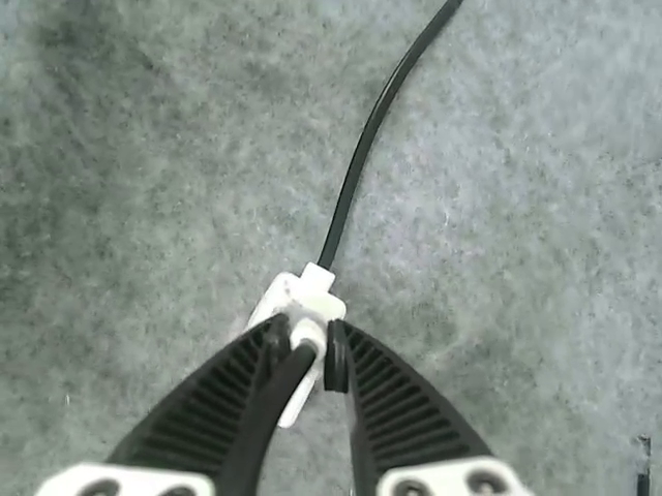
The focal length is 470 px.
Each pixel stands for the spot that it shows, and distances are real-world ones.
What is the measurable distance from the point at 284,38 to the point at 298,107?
0.088 ft

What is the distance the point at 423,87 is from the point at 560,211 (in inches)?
3.26

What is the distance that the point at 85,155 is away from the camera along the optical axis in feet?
0.55

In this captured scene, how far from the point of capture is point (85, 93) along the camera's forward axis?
0.17 metres

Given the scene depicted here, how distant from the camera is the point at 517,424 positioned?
0.21m

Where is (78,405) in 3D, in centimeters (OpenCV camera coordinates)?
(-9.5, 5.7, 16.8)

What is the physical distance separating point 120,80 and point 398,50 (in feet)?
0.35

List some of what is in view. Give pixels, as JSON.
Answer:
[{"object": "black wire", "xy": [361, 154]}]

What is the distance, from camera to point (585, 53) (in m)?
0.21

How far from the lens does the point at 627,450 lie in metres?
0.22

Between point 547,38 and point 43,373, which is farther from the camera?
point 547,38

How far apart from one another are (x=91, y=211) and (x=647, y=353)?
0.25 metres

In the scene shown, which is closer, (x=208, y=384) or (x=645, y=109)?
(x=208, y=384)

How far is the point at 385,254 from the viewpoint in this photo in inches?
7.58

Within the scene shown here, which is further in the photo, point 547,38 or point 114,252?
point 547,38

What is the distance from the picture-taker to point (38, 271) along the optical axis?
0.17 metres

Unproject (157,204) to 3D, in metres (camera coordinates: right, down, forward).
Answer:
(-0.068, -0.017, 0.173)

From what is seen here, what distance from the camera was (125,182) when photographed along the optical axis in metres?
0.17
